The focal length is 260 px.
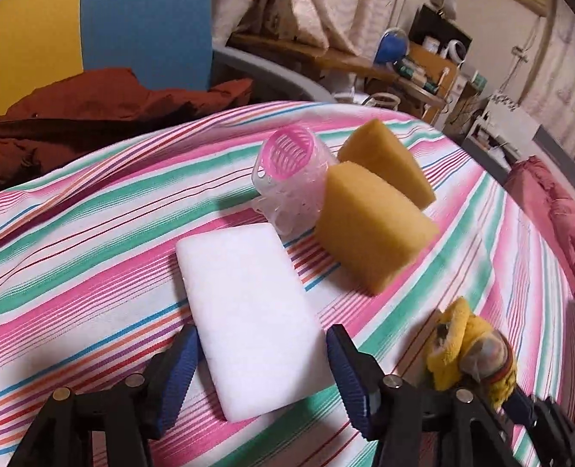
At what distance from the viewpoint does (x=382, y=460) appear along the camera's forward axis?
0.042m

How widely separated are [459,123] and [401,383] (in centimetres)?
269.5

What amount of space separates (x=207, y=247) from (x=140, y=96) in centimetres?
29.3

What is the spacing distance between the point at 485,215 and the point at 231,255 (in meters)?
0.342

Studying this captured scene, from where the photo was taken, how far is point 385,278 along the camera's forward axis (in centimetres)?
14.6

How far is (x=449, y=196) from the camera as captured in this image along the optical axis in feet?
0.915

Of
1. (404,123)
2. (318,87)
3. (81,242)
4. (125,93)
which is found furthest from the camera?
(318,87)

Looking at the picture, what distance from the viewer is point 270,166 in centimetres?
14.1

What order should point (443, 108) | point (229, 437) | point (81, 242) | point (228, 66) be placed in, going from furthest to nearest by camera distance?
point (443, 108) > point (228, 66) > point (81, 242) > point (229, 437)

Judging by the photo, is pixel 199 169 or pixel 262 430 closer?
pixel 262 430

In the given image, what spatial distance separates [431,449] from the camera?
0.307 feet

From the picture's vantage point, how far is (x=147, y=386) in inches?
2.56

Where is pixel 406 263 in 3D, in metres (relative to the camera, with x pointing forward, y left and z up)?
(0.133, -0.065, -0.015)

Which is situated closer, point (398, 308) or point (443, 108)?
point (398, 308)

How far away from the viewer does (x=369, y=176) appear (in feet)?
0.476

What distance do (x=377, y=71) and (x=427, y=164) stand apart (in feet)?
2.351

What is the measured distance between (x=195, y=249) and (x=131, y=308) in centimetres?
4.7

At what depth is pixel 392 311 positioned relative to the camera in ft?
0.502

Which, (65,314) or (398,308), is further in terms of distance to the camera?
(398,308)

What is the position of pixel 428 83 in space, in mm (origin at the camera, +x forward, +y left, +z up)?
(1196, -839, 890)

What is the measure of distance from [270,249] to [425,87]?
160.8 centimetres

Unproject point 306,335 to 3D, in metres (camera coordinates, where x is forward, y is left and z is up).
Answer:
(0.115, -0.009, -0.047)

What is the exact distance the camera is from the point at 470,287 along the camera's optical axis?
185mm
